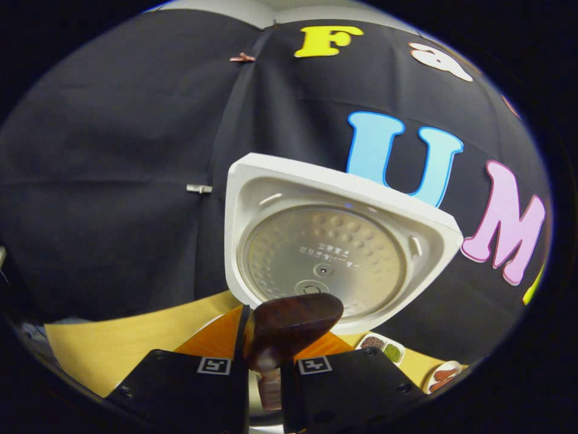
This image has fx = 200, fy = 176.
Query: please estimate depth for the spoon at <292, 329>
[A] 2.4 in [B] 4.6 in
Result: A
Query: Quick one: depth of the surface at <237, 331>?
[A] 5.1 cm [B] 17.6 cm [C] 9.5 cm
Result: C
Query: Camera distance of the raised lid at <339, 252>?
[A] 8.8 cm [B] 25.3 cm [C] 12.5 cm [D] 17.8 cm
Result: D
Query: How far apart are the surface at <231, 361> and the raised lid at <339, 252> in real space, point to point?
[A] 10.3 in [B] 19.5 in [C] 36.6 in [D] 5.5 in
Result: D
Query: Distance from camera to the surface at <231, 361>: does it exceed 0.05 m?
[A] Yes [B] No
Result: A
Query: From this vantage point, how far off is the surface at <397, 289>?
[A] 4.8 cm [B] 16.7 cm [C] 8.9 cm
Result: B
